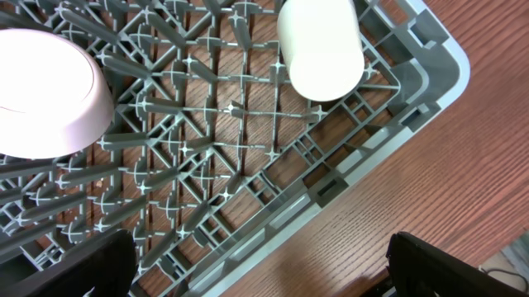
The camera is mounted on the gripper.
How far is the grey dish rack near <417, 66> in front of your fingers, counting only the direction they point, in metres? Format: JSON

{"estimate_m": 0.185}

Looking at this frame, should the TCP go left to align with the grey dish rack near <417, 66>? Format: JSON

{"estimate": false}

